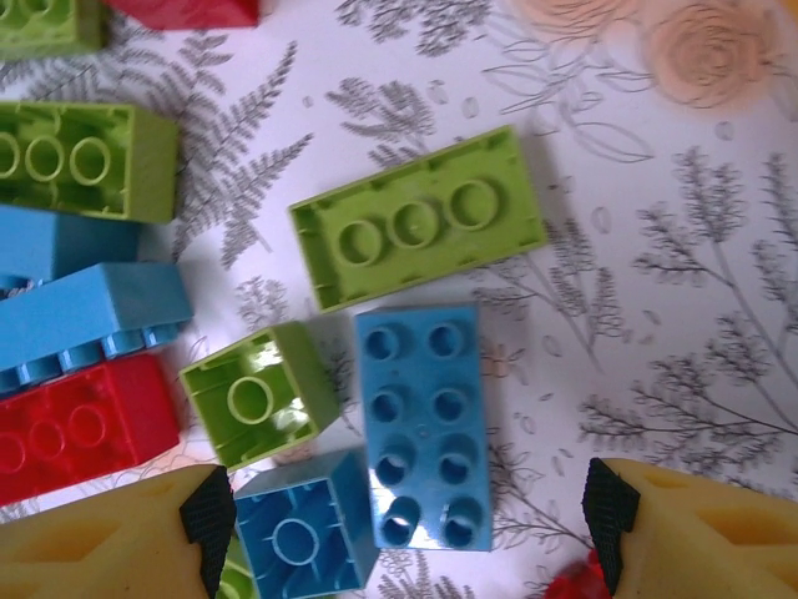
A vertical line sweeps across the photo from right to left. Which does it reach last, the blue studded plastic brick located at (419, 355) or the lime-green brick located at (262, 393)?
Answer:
the lime-green brick
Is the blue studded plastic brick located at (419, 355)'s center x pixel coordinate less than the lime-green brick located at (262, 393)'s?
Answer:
no
